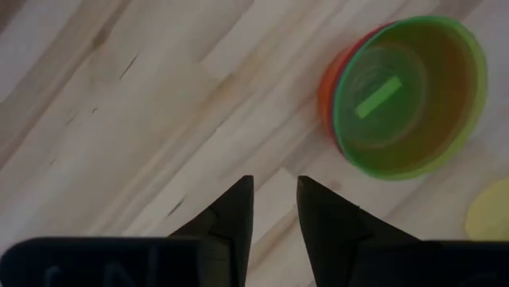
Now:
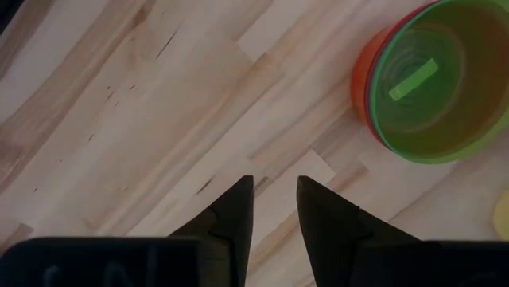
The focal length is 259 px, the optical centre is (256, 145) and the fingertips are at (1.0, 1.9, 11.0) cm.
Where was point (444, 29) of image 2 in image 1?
[404, 47]
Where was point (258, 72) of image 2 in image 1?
[226, 91]
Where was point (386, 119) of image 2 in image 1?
[352, 135]
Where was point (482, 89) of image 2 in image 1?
[442, 105]
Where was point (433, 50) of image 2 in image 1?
[395, 68]
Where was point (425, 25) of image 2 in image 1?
[386, 44]
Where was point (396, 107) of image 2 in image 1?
[362, 124]
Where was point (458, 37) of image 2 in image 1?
[417, 55]
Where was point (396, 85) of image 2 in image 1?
[362, 101]
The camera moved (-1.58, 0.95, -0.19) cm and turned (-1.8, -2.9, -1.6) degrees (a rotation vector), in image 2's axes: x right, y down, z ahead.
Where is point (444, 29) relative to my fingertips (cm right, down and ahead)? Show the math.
In image 1: (404, 47)
Lens distortion: small
Corrected for the turn = (404, 47) rotated by (1.8, 2.9, 1.6) degrees = (427, 39)
Disparity in x = 427 - 444 = -17 px
Pixels from centre = 427 - 256 = 171 px
Depth = (focal length × move right - pixels from centre × move ahead) / disparity = (259 × (-1.58) - 171 × (-0.19)) / (-17) = (-409.22 - (-32.49)) / (-17) = -376.73 / (-17) = 22.2 cm
Right of the camera ≈ 16.5 cm
Down from the camera ≈ -10.1 cm
Offset = (right, down, depth) - fingertips = (16.5, -10.1, 22.2) - (1.0, 1.9, 11.0) = (15.5, -12.0, 11.2) cm
Between the fingers? no
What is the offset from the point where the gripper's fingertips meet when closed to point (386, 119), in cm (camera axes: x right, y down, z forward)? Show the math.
In image 1: (352, 135)
Lens distortion: small, but there's too little parallax to triangulate reliably
Depth ≈ 23.7 cm
Right of the camera ≈ 12.1 cm
Down from the camera ≈ -2.5 cm
Offset = (right, down, depth) - fingertips = (12.1, -2.5, 23.7) - (1.0, 1.9, 11.0) = (11.1, -4.4, 12.7) cm
Between the fingers? no
